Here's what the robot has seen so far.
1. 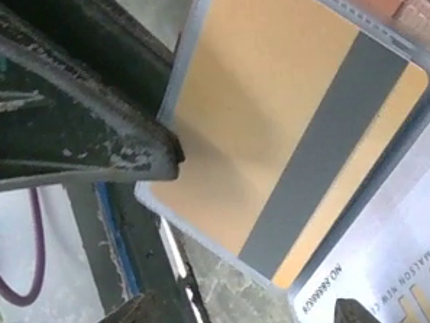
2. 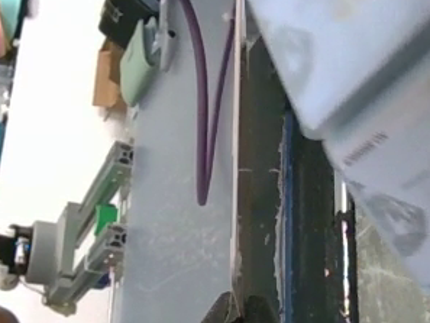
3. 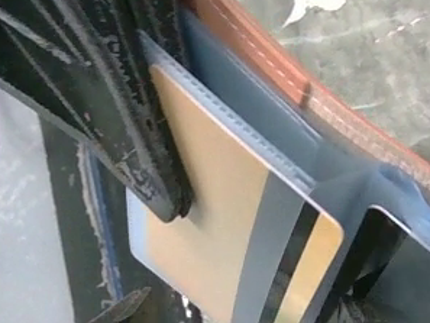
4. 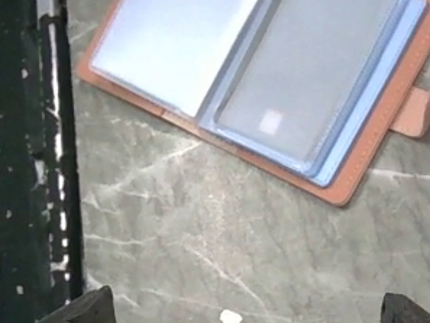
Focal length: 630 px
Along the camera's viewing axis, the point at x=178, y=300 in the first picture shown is twenty-nine centimetres out.
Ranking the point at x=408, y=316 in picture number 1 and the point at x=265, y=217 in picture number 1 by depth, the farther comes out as the point at x=265, y=217 in picture number 1.
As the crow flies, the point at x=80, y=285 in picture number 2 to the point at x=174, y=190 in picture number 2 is forty-three centimetres.
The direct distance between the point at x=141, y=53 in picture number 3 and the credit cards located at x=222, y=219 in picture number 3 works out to four centimetres.
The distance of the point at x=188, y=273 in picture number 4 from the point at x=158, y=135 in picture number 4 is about seven centimetres.
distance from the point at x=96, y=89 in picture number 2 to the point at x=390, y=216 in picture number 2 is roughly two hundred eighty-seven centimetres
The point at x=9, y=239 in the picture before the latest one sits fifty centimetres from the camera.
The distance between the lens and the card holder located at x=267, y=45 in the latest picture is thirty centimetres.
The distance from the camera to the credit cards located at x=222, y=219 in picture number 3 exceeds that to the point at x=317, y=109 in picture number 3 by two centimetres.
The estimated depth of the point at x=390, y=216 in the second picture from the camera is nineteen centimetres.
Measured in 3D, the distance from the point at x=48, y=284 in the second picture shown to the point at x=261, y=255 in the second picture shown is seventy-five centimetres.
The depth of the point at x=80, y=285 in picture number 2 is one hundred one centimetres.
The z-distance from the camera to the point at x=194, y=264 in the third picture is seventeen centimetres.
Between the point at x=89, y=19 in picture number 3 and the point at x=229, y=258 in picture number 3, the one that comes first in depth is the point at x=89, y=19 in picture number 3.
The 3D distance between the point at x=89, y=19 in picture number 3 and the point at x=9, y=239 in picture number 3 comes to forty centimetres.
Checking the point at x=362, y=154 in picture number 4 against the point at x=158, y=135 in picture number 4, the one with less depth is the point at x=362, y=154 in picture number 4.
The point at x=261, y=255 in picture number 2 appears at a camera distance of forty-two centimetres.
